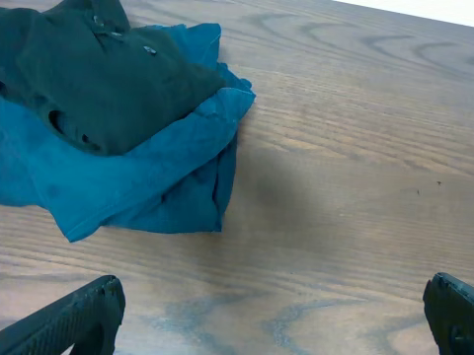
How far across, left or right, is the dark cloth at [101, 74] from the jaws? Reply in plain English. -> I'd say 15.2 cm left.
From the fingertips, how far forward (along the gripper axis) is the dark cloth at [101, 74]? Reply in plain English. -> That'd be 21.6 cm.
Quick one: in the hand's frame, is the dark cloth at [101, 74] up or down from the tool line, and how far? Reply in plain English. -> It's 3.2 cm up.
